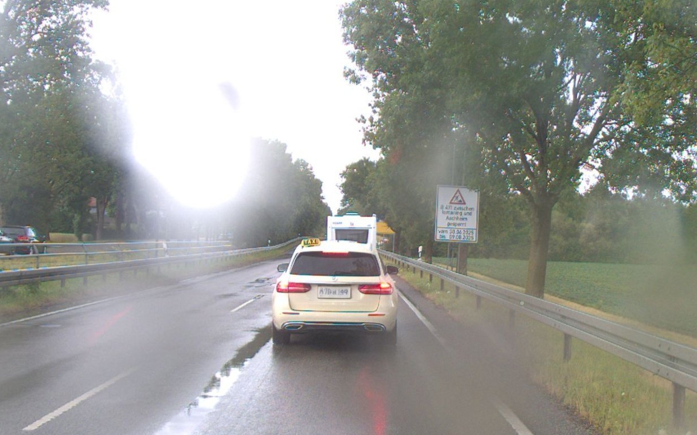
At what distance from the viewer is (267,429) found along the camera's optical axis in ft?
24.6

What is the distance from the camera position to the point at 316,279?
12.4 meters

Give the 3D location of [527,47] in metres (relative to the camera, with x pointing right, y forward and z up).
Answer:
(4.86, 24.47, 4.39)

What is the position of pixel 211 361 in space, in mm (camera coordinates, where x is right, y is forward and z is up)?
(-1762, 11692, -1765)

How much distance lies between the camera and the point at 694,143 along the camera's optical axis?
2479cm

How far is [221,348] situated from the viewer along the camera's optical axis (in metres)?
12.9

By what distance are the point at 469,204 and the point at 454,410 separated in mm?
34303

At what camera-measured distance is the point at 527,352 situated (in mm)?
11582

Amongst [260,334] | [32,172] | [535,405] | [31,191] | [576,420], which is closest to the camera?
[576,420]

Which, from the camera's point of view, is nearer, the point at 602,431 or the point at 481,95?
the point at 602,431

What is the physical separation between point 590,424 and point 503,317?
984cm

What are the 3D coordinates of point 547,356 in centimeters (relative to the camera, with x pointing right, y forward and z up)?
(252, 1133, -167)

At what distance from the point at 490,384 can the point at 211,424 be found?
11.4ft

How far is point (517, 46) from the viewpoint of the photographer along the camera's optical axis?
28.5m

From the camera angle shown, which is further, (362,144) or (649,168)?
(362,144)

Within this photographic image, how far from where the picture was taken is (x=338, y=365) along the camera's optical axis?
37.2 ft

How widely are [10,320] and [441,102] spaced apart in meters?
12.8

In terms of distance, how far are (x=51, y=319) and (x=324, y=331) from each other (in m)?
7.13

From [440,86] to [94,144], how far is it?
58148mm

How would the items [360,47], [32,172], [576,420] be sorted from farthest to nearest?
[32,172] > [360,47] > [576,420]

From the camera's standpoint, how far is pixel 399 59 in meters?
27.0

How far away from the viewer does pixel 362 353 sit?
40.6 feet

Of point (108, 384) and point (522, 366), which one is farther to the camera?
point (522, 366)
